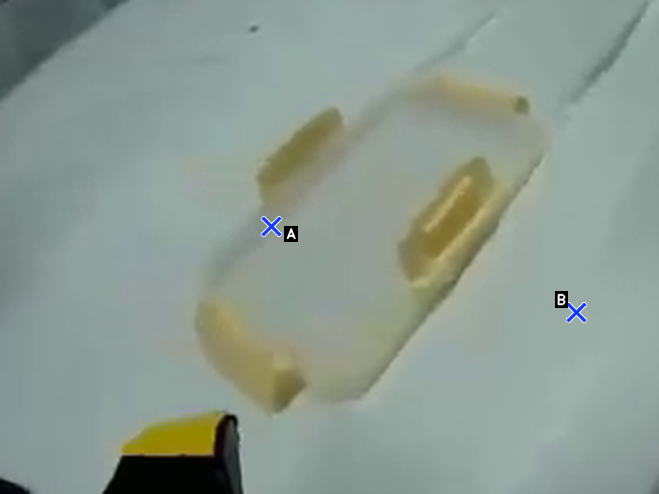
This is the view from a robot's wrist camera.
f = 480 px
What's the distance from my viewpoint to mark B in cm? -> 17 centimeters
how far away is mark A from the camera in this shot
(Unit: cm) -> 25 centimeters
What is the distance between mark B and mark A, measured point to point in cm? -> 16 centimeters
